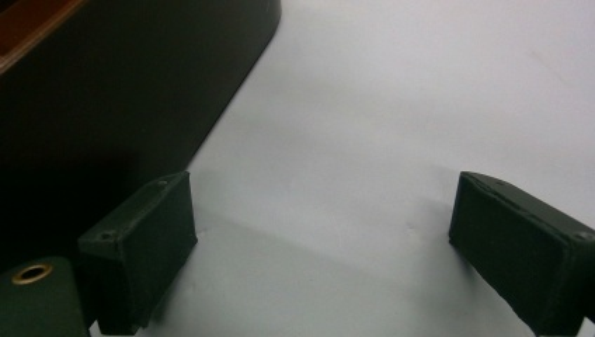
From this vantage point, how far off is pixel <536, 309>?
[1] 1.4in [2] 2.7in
[2]
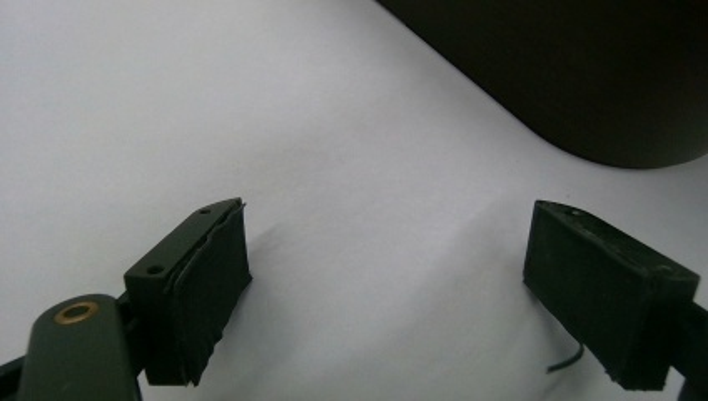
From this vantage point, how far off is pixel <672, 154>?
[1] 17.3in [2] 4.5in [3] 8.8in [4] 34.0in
[2]
